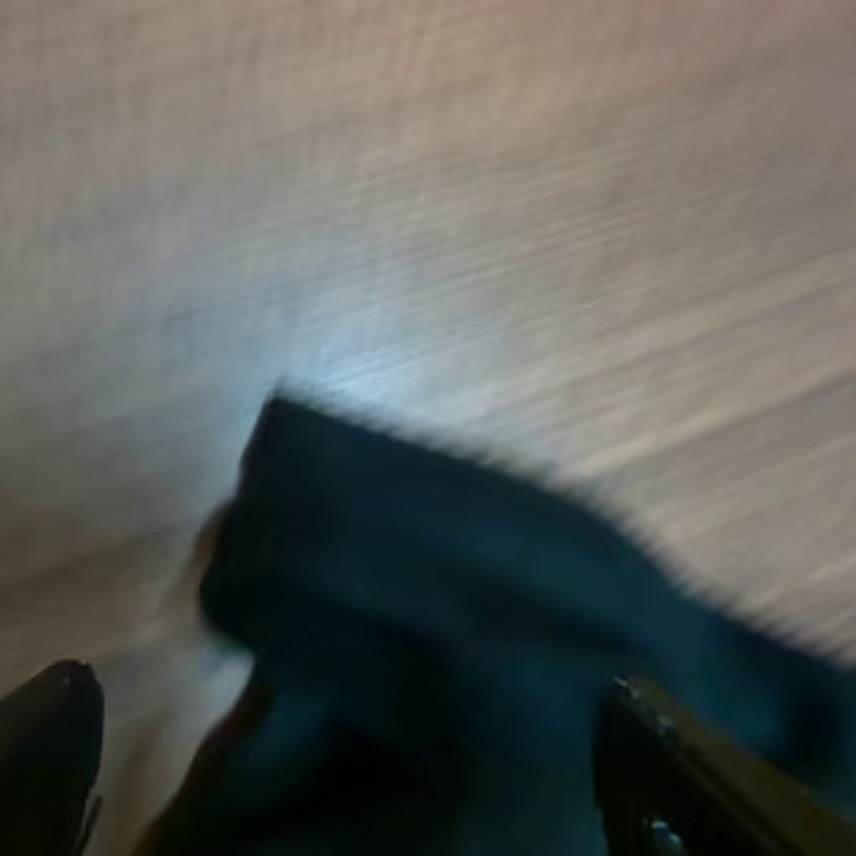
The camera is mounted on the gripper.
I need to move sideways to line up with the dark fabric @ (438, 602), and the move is 1.7 cm to the right.
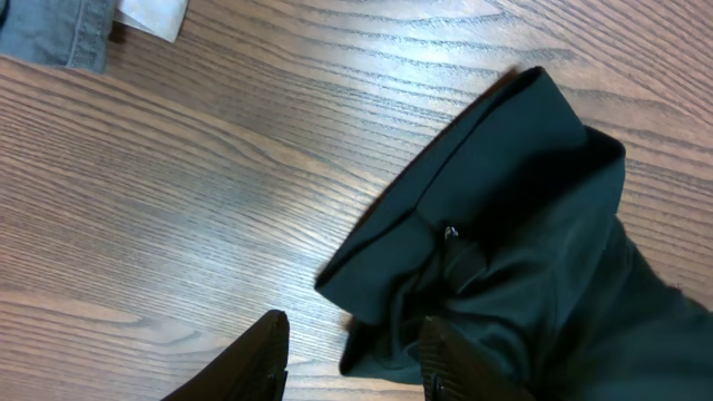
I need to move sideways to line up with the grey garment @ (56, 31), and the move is 12.9 cm to the left.
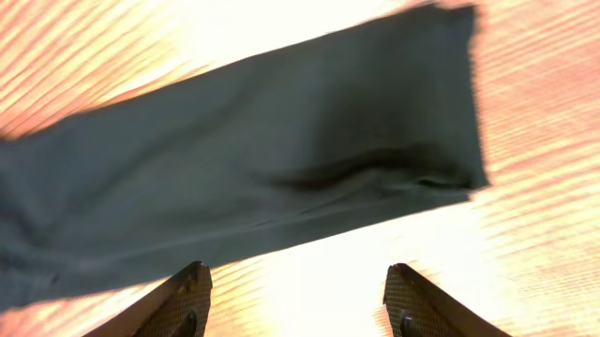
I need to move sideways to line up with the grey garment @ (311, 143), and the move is 1.0 cm to the right.
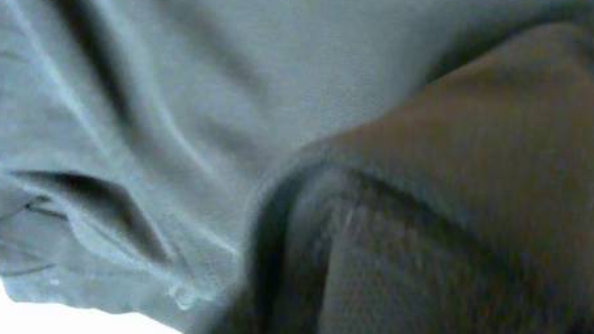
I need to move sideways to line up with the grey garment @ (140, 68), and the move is 6.1 cm to the left.
